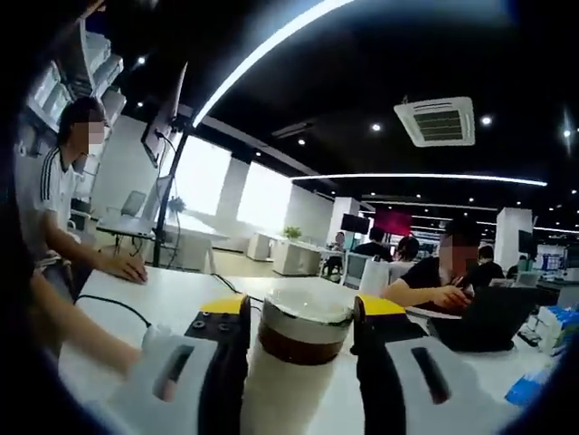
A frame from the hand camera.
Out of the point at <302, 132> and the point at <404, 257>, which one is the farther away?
point at <302, 132>

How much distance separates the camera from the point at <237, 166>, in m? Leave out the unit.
5.0

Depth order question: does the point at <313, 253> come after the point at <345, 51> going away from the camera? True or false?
True.

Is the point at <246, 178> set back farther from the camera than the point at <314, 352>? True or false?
True.

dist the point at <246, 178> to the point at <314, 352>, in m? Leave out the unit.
5.5

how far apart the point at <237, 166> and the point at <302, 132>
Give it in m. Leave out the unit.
2.3

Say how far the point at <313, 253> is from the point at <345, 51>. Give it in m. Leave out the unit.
3.9

